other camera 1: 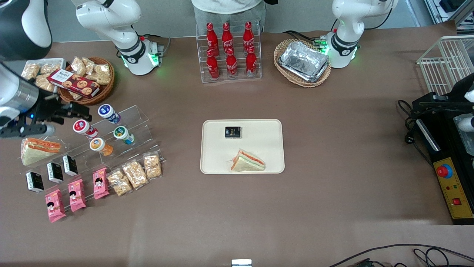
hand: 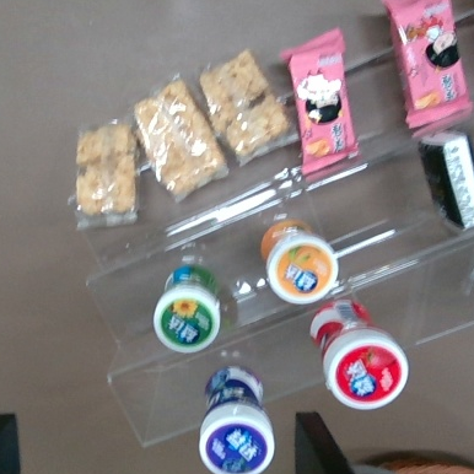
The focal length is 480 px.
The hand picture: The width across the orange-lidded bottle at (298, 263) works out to 0.055 m.
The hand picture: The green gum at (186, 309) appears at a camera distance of 0.387 m.
